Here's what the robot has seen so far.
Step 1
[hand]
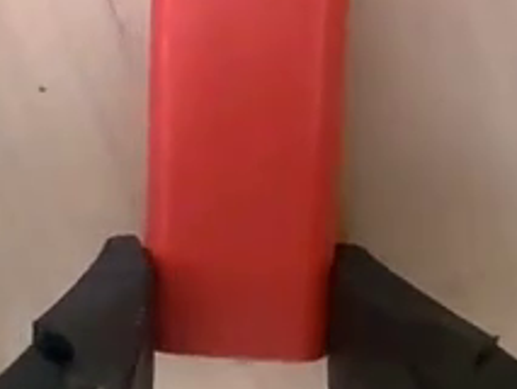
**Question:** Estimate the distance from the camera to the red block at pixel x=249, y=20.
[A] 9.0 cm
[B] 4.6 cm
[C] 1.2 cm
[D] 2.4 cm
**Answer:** A

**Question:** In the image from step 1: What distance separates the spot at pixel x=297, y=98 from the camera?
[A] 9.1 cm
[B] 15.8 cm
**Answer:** A

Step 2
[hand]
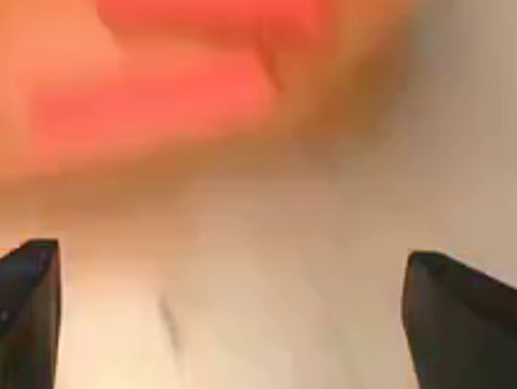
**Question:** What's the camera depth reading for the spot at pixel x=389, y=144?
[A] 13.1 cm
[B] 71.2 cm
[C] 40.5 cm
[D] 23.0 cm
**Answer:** D

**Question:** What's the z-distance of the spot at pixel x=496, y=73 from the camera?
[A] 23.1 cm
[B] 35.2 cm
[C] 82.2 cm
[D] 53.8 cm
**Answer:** A

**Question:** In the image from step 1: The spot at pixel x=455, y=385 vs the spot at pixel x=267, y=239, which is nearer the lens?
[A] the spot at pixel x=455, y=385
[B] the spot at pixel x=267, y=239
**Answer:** A

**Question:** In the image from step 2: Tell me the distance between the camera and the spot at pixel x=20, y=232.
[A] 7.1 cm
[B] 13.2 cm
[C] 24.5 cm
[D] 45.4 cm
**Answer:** C

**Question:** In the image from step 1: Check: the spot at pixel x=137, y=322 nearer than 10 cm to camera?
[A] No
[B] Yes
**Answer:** B

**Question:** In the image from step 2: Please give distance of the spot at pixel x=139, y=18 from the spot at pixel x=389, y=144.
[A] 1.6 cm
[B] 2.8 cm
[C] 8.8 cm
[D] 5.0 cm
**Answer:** C

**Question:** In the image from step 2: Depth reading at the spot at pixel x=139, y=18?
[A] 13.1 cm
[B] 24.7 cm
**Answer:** B

